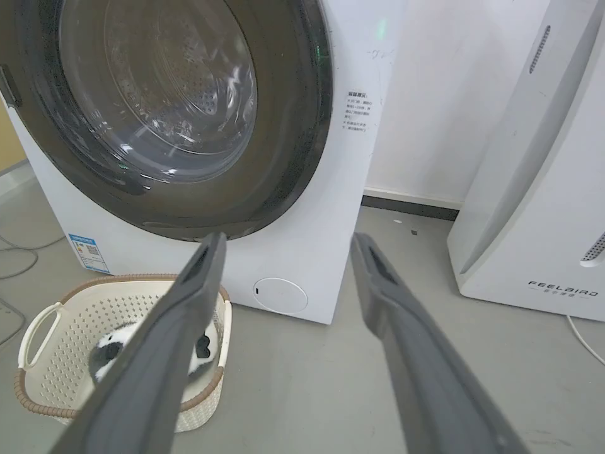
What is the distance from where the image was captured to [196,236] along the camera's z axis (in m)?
0.513

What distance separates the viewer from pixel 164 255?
0.621 meters

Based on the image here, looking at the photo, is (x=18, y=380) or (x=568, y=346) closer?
(x=18, y=380)

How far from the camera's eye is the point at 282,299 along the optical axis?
0.635m

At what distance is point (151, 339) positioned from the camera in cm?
6.8

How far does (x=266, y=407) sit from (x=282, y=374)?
68 mm

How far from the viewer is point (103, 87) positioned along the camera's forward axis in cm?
47.1

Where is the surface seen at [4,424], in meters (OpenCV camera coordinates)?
(-0.512, 0.340, 0.475)

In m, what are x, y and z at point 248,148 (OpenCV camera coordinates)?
(-0.075, -0.109, 0.421)

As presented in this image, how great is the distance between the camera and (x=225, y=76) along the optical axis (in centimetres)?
42.4

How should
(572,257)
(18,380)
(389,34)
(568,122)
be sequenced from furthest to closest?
(572,257) > (568,122) > (18,380) > (389,34)

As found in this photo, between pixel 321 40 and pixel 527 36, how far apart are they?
0.680 meters

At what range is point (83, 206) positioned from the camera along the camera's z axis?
580 millimetres

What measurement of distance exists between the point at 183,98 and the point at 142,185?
15.8 centimetres

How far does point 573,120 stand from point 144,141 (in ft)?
2.262

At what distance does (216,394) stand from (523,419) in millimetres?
552

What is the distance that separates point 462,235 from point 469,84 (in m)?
0.380

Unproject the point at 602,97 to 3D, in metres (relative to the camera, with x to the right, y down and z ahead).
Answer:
(0.435, -0.188, 0.453)

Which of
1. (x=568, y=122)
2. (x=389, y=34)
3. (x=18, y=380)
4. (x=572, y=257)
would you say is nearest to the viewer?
(x=389, y=34)

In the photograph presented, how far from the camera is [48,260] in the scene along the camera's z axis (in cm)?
77.1

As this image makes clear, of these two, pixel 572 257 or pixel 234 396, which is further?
pixel 572 257

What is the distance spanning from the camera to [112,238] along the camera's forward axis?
0.620m

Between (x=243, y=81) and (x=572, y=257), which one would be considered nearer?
(x=243, y=81)
